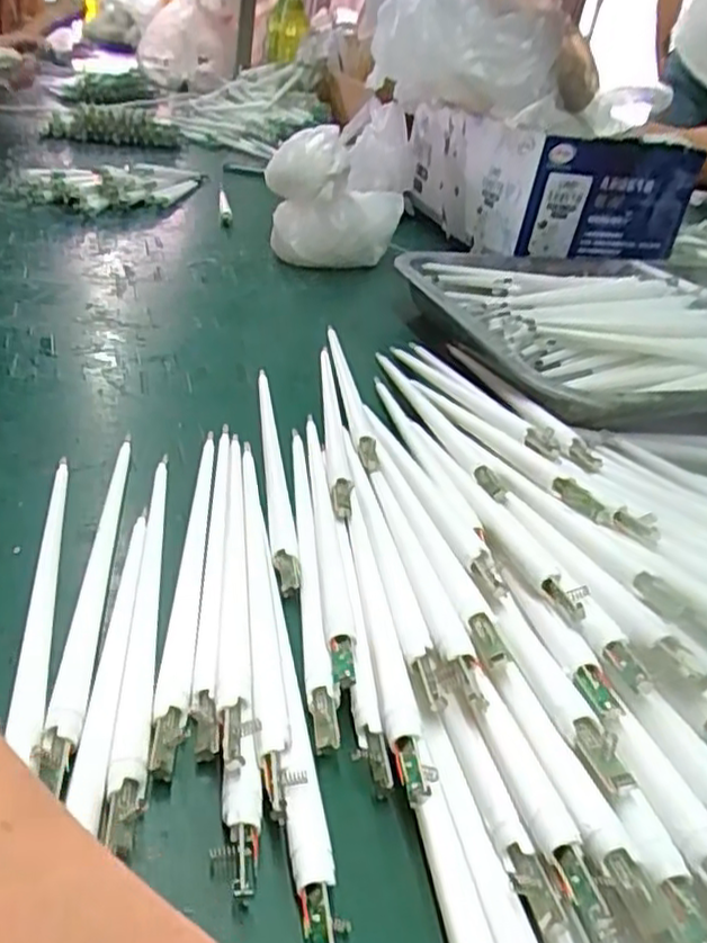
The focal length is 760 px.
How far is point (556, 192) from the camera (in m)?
0.715
